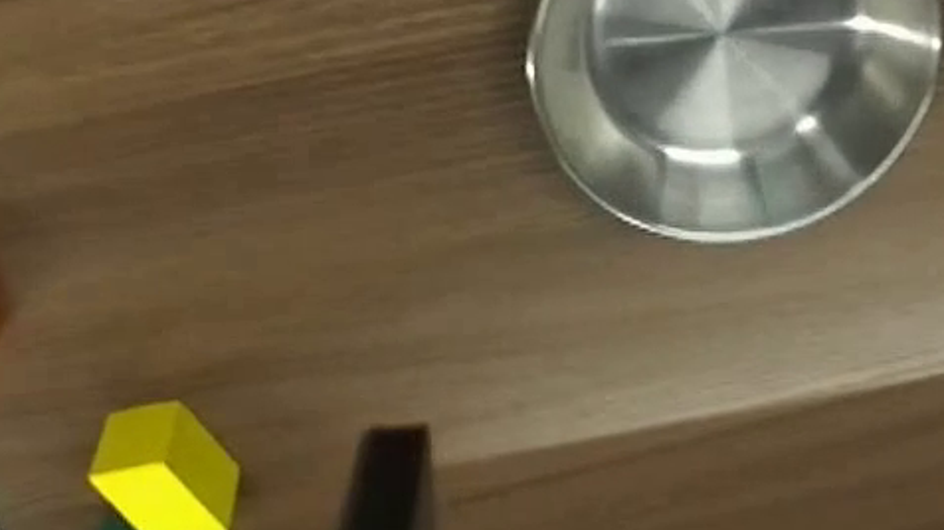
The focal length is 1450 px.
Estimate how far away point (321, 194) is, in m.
0.511
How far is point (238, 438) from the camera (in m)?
0.558
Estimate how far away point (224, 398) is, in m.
0.549
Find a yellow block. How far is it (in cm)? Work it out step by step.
Pixel: (165, 473)
Endpoints: (123, 516), (210, 435)
Size in pixels = √((210 − 123)² + (516 − 435)²) = 119 px
True size ≈ 4.3 cm
Depth = focal length × true size ÷ size in pixels = 1450 × 4.3 ÷ 119 = 52.4 cm
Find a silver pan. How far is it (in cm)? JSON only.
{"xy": [737, 34], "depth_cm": 48.7}
